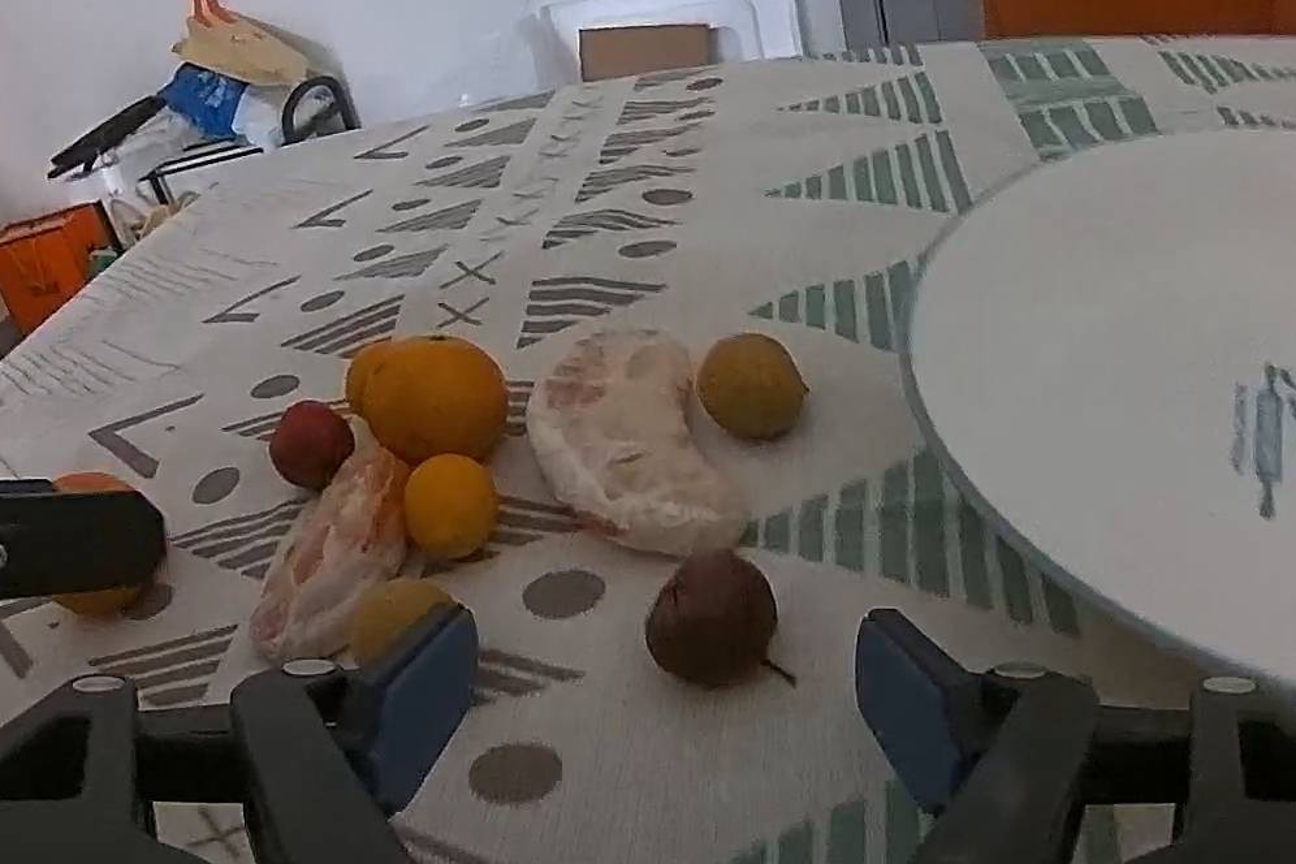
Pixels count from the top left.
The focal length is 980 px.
Tell me whether the small dark brown round fruit located at (711,626) needs to go down or up in the image to reach the large orange located at (436,392).

Up.

To get the large orange located at (436,392) over to the small dark brown round fruit located at (711,626), would it have to go right or left in the image?

Right.

Can you confirm whether the small dark brown round fruit located at (711,626) is narrower than 4.3 cm? Answer yes or no.

Yes.

